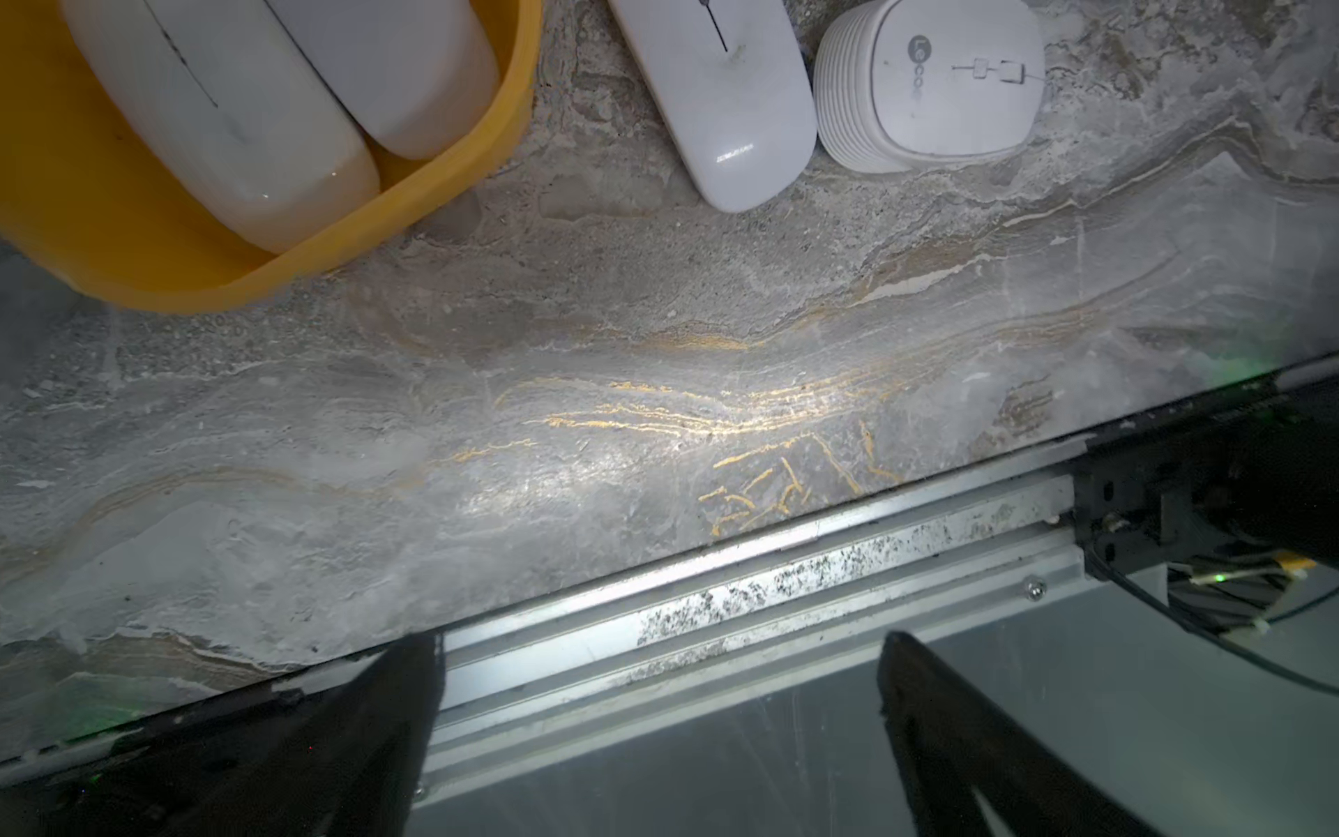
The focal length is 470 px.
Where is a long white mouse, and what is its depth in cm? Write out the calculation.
Location: (718, 50)
Endpoints: (661, 113), (798, 49)
Apparent size = sqrt((798 - 661)^2 + (113 - 49)^2) = 151 px
Real size ≈ 5.6 cm
Distance from the camera = focal length * real size / apparent size = 470 * 5.6 / 151 = 17.4 cm
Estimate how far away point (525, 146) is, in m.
0.194
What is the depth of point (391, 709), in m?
0.081
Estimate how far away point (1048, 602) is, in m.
0.270
